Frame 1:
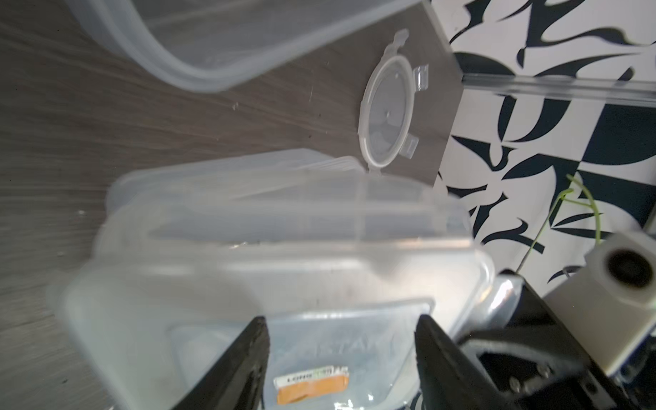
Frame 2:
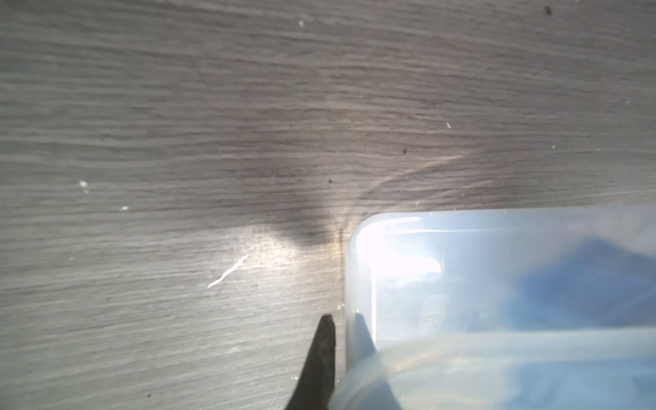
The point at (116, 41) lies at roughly 6.7 centimeters from the camera.
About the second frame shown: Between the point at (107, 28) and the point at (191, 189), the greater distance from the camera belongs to the point at (191, 189).
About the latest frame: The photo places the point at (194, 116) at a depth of 7.8 centimeters.
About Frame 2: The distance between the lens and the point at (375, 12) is 7.5 centimeters.
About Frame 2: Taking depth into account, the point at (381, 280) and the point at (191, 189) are 9.7 centimeters apart.
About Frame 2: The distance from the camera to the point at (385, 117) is 9.0 centimeters.
